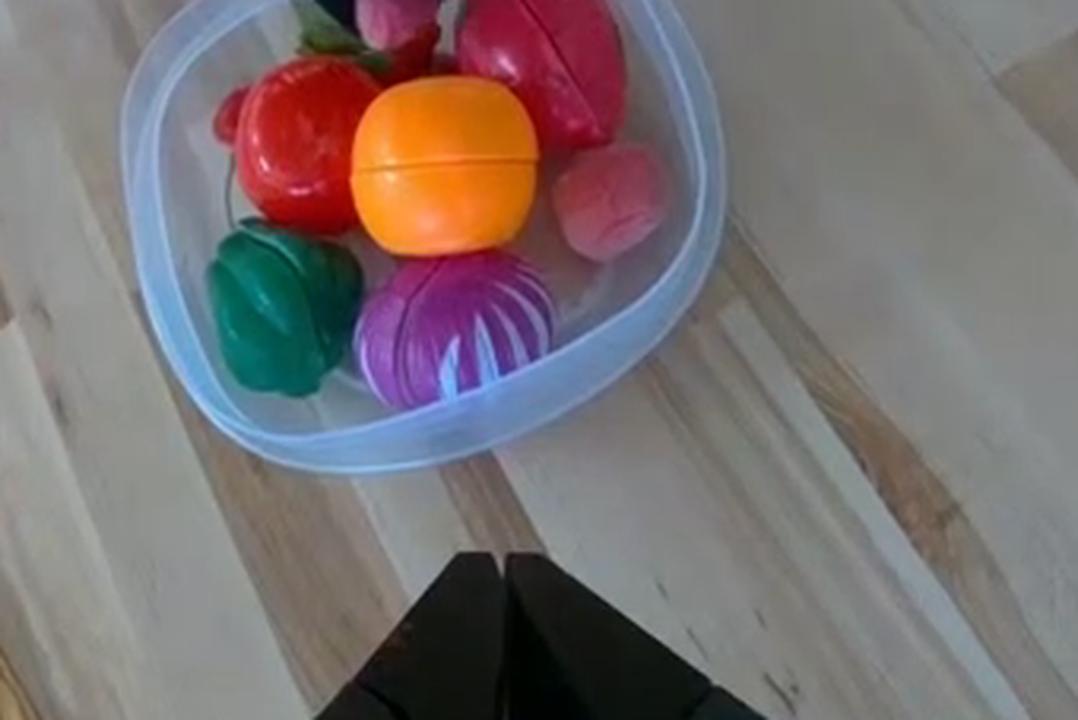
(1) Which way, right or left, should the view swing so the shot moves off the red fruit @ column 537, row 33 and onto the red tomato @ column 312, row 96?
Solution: left
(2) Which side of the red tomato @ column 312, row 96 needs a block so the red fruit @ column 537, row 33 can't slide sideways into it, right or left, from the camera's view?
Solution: right
